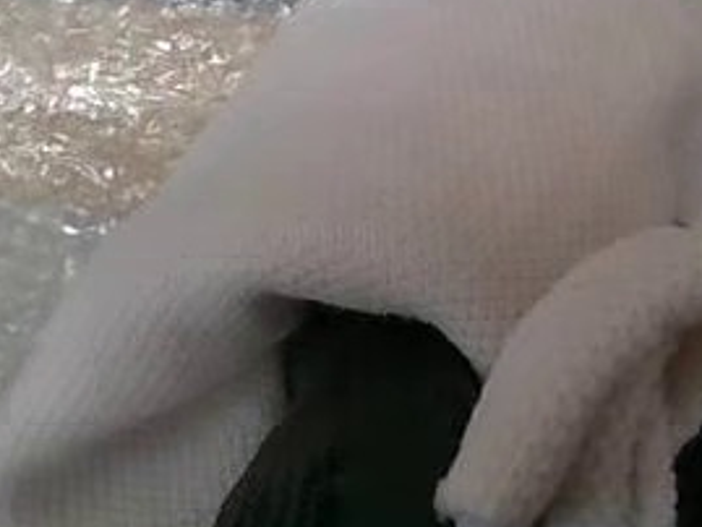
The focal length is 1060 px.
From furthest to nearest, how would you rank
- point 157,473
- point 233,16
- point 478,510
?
point 233,16
point 157,473
point 478,510

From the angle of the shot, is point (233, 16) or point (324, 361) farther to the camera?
point (233, 16)

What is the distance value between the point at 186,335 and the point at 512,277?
0.077 ft

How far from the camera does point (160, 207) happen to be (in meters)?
0.081

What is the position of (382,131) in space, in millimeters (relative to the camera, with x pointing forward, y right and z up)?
(73, 2, 9)

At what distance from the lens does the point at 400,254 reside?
0.067 m

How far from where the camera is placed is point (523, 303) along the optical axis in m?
0.065

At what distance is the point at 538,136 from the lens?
2.86 inches

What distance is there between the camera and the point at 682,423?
0.063 metres

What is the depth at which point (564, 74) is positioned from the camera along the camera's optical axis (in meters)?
0.078

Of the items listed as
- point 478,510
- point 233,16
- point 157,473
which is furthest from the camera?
point 233,16

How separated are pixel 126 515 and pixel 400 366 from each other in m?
0.030

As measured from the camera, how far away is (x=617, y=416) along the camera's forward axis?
6.0 centimetres

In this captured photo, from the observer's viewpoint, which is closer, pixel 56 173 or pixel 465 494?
pixel 465 494

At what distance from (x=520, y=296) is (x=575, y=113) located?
0.056ft

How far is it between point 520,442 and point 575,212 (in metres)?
0.019

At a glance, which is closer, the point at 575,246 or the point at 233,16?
the point at 575,246

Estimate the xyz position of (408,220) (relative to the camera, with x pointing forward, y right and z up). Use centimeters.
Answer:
(6.8, 0.4, 0.3)

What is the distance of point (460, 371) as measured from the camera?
6.5 centimetres

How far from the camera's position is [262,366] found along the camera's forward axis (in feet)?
0.253

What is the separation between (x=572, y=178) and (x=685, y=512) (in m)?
0.023

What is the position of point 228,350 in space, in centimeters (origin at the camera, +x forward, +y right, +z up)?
(7.5, -0.8, -0.6)

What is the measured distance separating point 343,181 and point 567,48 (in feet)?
0.076
